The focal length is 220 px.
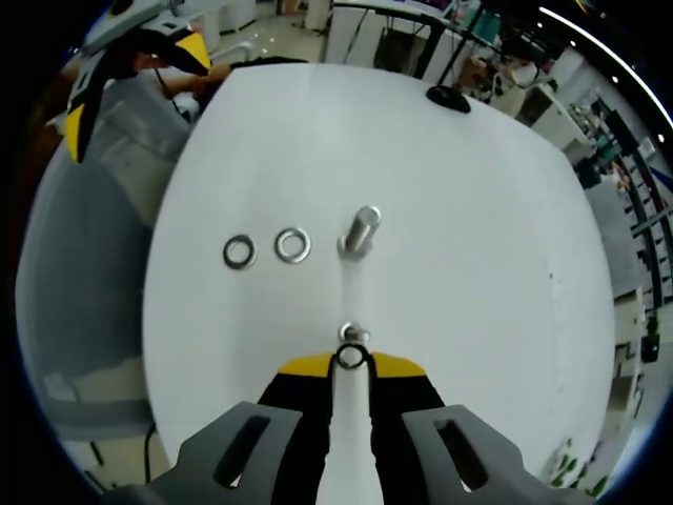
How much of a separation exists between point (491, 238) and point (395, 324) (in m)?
0.182

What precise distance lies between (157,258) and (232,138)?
0.186m

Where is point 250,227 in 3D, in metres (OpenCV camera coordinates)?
(-0.095, -0.030, 0.214)

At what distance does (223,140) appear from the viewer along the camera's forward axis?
0.247 m

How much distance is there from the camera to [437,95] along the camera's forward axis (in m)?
0.333

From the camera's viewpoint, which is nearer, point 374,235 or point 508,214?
point 374,235

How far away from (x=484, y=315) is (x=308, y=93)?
0.420 metres

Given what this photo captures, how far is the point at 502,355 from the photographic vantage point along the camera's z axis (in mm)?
205

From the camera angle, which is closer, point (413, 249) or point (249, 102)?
point (413, 249)

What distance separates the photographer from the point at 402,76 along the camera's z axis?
1.218 feet

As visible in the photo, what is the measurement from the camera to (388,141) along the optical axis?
0.280m

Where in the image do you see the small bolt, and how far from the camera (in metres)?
[353, 335], 0.189 metres

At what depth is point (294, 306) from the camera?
0.643ft

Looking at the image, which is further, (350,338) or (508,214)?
(508,214)

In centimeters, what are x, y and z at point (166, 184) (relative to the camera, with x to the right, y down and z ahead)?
(-24.8, -10.2, 22.8)

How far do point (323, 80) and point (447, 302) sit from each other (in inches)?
16.55

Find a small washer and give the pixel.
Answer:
(351, 357)

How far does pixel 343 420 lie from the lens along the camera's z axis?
0.547 ft

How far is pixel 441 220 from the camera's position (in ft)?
0.814
